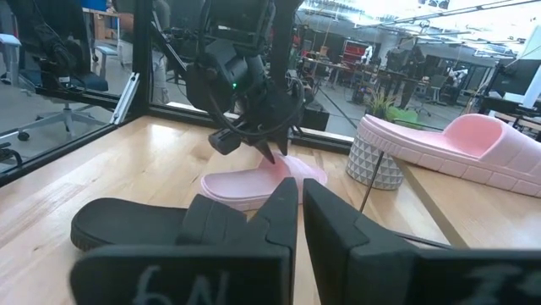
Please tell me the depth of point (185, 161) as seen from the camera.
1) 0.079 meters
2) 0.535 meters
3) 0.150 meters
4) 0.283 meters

2) 0.535 meters

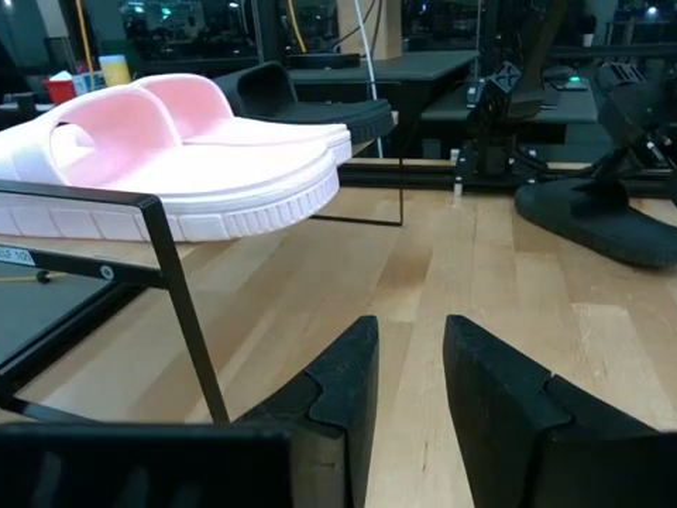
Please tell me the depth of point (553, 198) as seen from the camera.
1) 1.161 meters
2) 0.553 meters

2) 0.553 meters

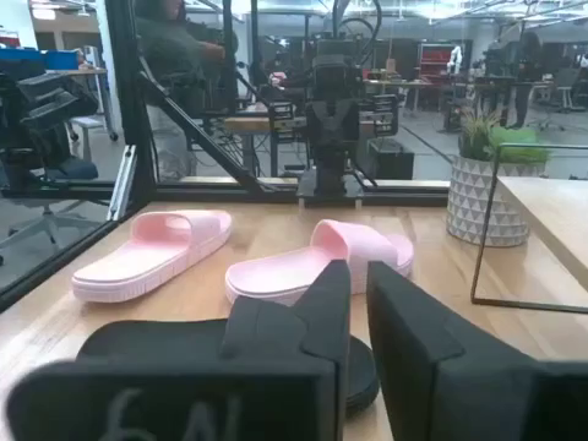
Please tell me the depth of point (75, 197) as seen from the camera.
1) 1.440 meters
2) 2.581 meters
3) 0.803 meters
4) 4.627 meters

3) 0.803 meters

